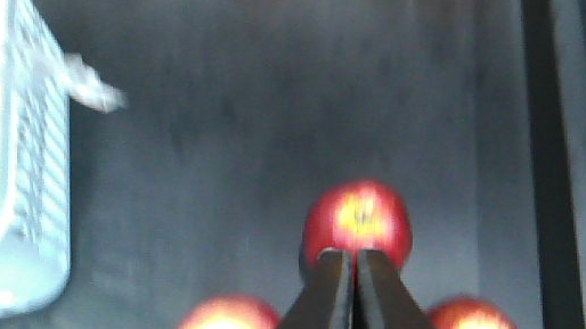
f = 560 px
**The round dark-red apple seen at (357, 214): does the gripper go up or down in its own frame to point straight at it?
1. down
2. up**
1. down

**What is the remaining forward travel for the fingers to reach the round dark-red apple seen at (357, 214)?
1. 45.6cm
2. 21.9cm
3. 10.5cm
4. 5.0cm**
2. 21.9cm

